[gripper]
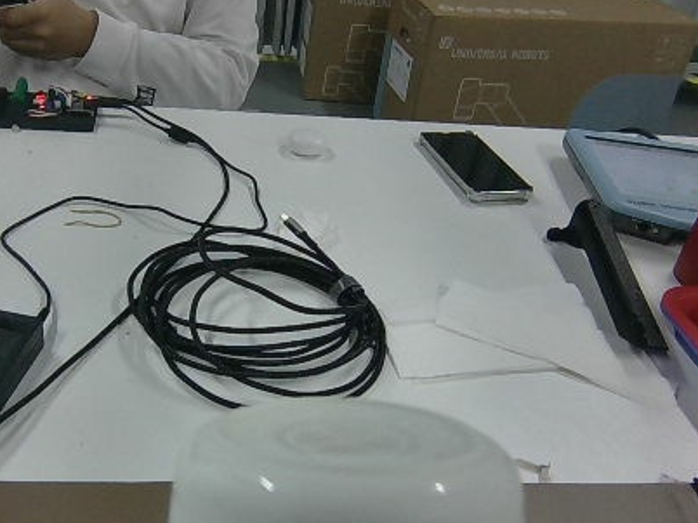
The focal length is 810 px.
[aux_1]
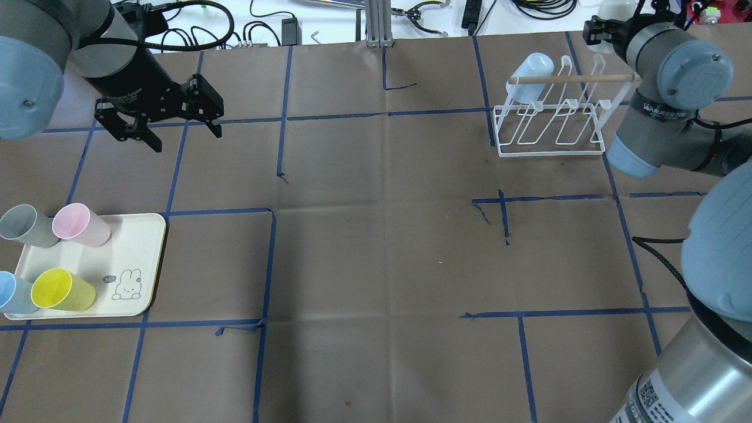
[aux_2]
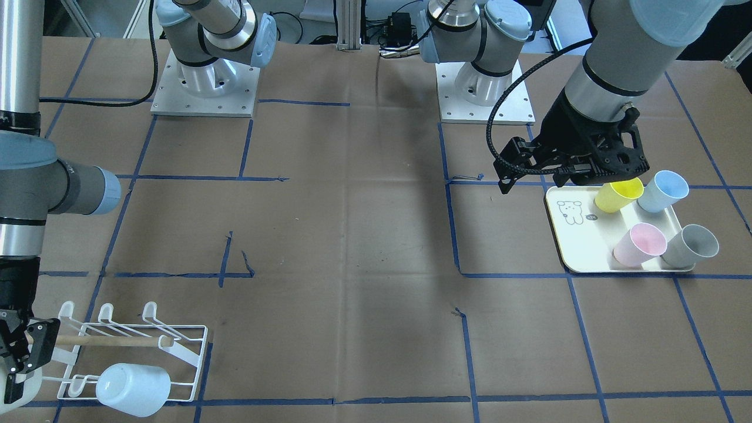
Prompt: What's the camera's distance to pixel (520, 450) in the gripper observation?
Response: 0.61 metres

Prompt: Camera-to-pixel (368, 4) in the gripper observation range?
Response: 2.86 metres

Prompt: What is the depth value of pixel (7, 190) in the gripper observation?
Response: 0.82 metres

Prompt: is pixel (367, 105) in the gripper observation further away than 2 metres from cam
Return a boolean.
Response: True

